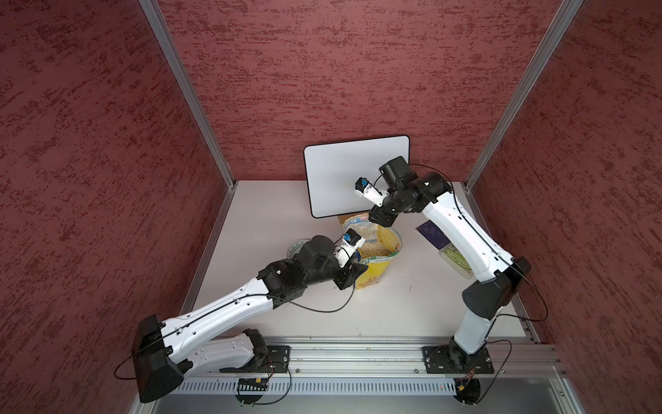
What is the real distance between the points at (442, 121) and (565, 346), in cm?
84.6
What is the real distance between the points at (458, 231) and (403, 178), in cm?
16.9
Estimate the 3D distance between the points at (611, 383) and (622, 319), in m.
0.167
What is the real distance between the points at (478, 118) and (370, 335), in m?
0.918
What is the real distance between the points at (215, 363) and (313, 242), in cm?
33.5
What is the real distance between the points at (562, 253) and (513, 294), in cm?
41.3
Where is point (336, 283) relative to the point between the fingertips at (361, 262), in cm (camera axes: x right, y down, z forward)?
-7.0, 3.7, -7.0
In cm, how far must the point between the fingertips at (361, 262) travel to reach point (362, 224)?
13.4
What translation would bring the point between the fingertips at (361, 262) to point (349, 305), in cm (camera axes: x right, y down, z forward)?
-4.2, 4.8, -18.3
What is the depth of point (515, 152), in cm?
95.7
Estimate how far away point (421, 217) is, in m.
0.547
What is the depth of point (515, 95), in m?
0.910
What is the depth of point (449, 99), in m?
0.943
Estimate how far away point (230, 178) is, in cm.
123.2
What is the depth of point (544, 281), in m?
0.815
